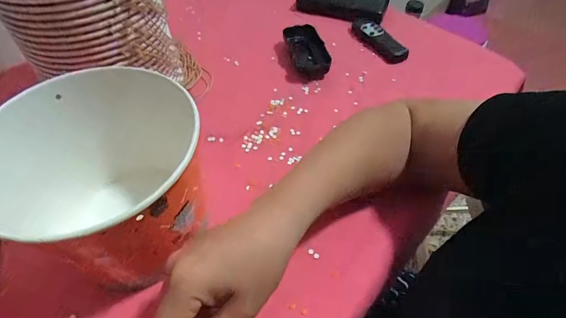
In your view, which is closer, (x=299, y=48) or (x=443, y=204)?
(x=443, y=204)

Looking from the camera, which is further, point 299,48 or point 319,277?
point 299,48

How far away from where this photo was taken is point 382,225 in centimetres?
34.7

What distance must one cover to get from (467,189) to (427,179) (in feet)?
0.118

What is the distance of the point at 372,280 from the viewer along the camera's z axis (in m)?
0.324

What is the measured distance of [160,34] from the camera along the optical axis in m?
0.414

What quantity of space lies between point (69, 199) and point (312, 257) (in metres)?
0.237

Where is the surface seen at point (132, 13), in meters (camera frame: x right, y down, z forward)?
(-0.157, -0.153, 0.364)

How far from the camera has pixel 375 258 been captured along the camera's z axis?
333 millimetres

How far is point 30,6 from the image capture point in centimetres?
32.9

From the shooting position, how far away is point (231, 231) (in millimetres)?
241

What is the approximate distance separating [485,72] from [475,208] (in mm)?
320

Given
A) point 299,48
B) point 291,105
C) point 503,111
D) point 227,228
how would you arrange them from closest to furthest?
point 227,228 → point 503,111 → point 291,105 → point 299,48

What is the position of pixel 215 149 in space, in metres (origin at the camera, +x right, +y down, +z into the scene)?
(-0.081, -0.012, 0.420)

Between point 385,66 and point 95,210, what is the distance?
45.6 cm

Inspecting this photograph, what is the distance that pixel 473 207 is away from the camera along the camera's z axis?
1.084 feet

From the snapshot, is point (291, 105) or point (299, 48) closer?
point (291, 105)

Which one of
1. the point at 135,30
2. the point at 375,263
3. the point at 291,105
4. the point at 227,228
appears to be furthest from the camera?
the point at 291,105

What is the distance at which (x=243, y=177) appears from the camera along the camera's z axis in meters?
0.398

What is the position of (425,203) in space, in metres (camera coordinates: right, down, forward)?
(0.140, 0.044, 0.342)

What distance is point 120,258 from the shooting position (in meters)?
0.309

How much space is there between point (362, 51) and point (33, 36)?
44.1 centimetres

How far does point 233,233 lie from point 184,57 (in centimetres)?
37.6
